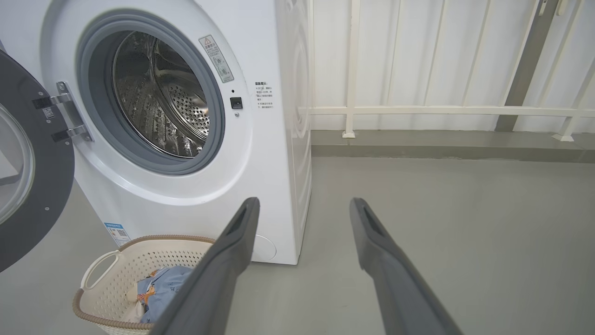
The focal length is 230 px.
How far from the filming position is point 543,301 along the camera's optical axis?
48.9 cm

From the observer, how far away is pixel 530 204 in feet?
2.537

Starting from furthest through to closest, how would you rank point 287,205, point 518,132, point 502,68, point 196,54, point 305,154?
point 518,132 → point 502,68 → point 305,154 → point 287,205 → point 196,54

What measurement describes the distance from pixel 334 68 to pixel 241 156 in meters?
0.857

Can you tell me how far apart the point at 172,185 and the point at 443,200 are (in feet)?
2.920

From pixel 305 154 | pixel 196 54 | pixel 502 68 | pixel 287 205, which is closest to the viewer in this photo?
pixel 196 54

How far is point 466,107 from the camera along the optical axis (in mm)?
1086

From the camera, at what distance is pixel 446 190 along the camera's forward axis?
34.65 inches

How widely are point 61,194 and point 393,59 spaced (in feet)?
4.146

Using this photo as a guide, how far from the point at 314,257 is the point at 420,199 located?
47.1 centimetres

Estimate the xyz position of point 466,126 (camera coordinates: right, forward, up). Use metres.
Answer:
(0.920, 1.217, 0.213)

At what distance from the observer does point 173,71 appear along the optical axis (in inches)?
28.62

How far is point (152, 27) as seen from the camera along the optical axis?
0.385 meters

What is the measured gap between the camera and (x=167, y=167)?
1.774ft

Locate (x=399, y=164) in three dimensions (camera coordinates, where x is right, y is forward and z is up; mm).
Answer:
(490, 1083, 8)

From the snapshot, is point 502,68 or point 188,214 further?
point 502,68

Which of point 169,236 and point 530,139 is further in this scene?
point 530,139

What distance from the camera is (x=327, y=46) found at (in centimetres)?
109.8

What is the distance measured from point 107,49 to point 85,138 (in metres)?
0.218

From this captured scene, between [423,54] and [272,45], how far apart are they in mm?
988

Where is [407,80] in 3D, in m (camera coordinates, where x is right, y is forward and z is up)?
(0.545, 1.112, 0.417)

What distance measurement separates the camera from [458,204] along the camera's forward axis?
804 millimetres

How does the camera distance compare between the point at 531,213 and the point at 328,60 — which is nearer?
the point at 531,213
